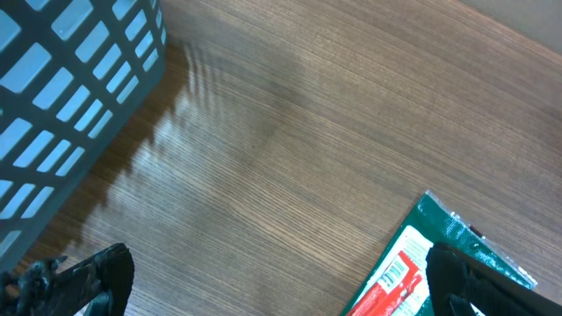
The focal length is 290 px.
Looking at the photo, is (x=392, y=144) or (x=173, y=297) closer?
(x=173, y=297)

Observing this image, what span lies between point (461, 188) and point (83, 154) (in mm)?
367

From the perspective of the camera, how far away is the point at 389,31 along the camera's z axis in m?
0.350

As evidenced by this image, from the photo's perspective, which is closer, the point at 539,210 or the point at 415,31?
the point at 539,210

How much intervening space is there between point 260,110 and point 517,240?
0.305 meters

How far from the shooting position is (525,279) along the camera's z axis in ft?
0.936

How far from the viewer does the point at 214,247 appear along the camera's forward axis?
0.266 m

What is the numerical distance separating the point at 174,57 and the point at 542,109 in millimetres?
439

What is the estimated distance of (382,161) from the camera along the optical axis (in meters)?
0.305

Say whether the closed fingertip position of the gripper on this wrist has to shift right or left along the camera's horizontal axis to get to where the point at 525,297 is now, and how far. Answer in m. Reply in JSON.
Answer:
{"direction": "right", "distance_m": 0.056}

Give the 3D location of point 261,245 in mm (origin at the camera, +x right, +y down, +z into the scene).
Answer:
(-19, 82, 271)

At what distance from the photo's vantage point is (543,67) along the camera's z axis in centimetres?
35.9

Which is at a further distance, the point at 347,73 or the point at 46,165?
the point at 347,73

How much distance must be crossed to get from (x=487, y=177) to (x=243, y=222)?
0.271 meters

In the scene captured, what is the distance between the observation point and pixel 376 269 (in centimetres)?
27.5

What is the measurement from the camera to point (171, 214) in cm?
26.9

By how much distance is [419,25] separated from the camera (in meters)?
0.357

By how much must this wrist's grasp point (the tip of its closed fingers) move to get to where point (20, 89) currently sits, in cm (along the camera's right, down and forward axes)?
(-13.4, -7.0, 5.1)

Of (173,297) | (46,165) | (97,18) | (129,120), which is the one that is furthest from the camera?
(129,120)

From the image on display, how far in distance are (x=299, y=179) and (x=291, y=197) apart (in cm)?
2.0

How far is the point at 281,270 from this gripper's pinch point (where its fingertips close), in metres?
0.185

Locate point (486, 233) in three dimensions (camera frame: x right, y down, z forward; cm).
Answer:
(21.4, 7.8, 29.6)

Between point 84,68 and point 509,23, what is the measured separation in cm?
48.1

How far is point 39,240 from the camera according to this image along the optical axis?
9.90 inches

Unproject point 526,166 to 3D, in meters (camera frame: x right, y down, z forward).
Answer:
(0.279, 0.008, 0.321)

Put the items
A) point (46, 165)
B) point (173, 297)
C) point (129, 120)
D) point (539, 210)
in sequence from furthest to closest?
point (539, 210), point (129, 120), point (173, 297), point (46, 165)

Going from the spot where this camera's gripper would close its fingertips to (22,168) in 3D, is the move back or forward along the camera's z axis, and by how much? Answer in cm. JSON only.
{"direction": "forward", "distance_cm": 8.1}
